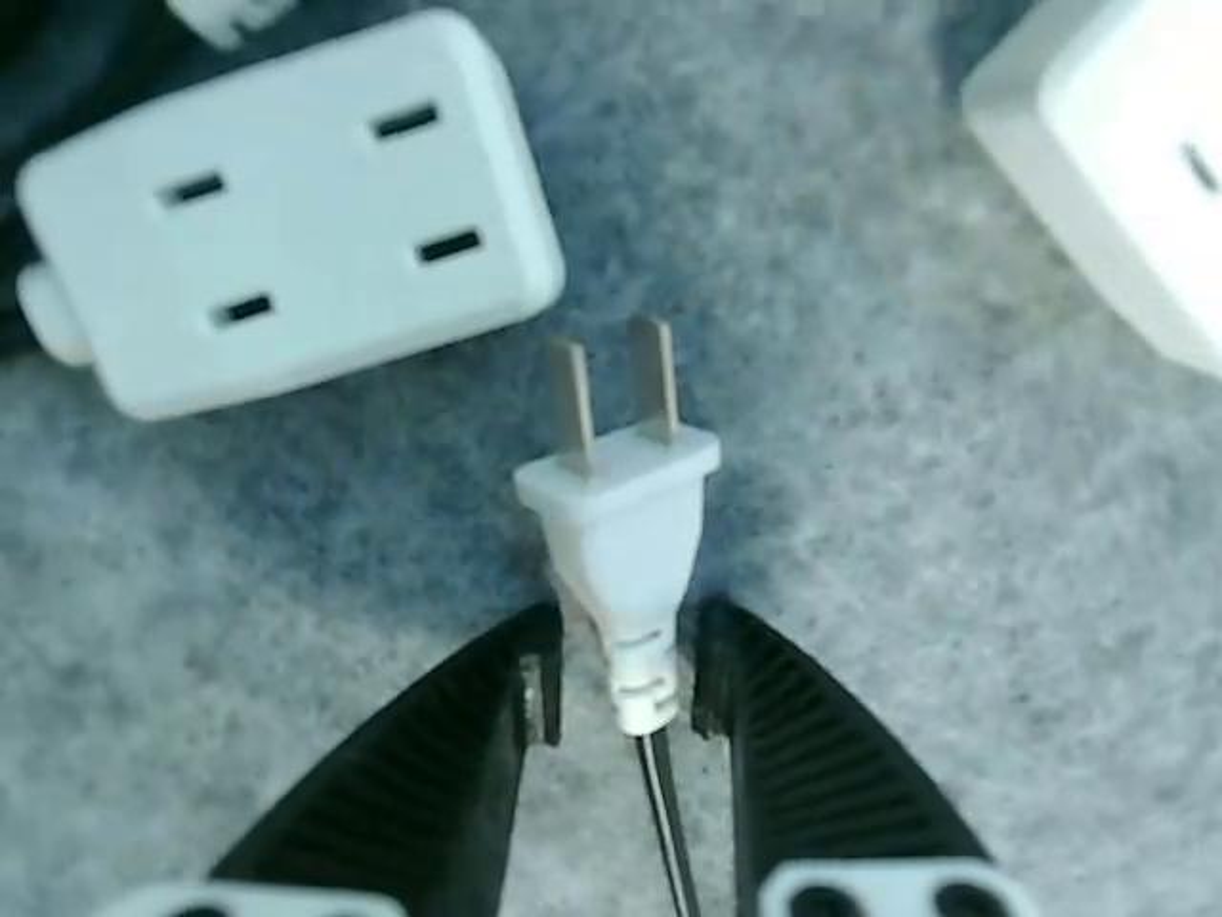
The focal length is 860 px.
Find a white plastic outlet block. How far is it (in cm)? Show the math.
Pixel: (287, 211)
Endpoints: (21, 307), (529, 148)
Size in pixels = √((529 - 21)² + (307 - 148)²) = 532 px
Actual size ≈ 5.9 cm
Depth = focal length × actual size / size in pixels = 860 × 5.9 / 532 = 9.5 cm
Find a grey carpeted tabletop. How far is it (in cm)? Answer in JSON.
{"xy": [915, 478], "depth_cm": 12.9}
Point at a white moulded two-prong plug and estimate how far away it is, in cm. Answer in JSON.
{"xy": [623, 507], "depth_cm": 10.4}
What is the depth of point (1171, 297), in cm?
11.7
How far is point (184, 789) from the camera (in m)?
0.133
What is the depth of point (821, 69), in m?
0.114
